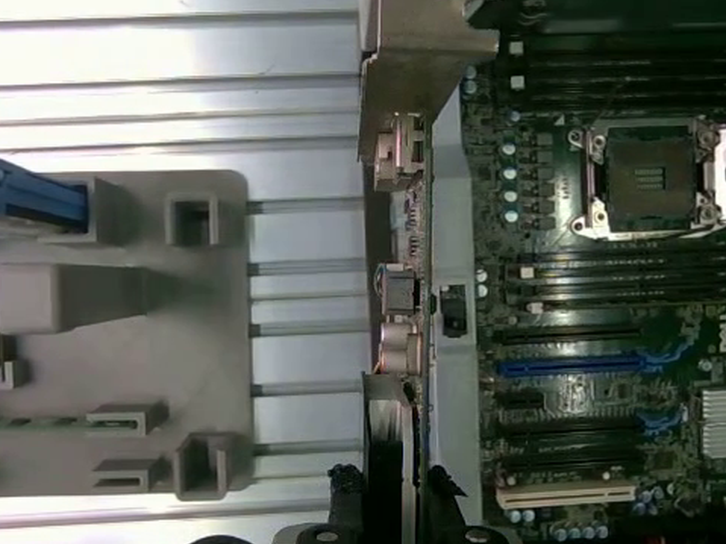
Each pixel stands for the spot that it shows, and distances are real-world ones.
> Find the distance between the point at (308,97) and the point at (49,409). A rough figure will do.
10 in
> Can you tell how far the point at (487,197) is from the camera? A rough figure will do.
15 in
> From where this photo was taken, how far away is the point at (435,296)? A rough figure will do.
9 in
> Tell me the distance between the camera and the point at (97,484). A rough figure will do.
14 in
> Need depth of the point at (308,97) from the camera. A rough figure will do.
15 in
